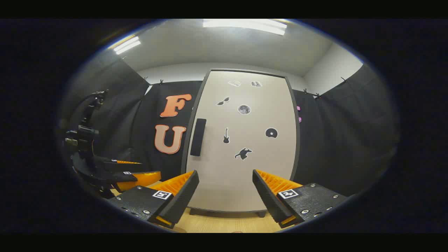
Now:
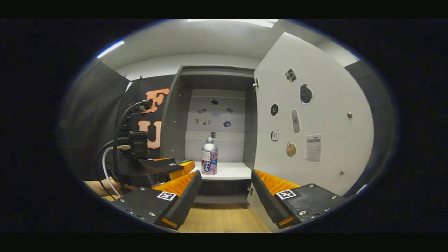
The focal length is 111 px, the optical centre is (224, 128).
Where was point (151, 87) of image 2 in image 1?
[171, 92]
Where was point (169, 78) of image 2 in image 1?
[191, 84]
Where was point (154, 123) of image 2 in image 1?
[173, 128]
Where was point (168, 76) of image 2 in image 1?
[190, 82]
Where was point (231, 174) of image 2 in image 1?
hidden
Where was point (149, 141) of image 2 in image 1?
[164, 145]
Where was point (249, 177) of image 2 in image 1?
hidden
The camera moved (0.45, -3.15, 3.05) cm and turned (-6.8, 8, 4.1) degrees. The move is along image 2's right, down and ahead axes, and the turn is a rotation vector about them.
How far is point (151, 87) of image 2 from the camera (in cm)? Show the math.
Same point in image 1: (171, 92)
Lens distortion: too large to triangulate
Estimated depth ≈ 86.9 cm
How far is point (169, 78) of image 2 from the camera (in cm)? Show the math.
Same point in image 1: (191, 84)
Lens distortion: too large to triangulate
Estimated depth ≈ 91.0 cm
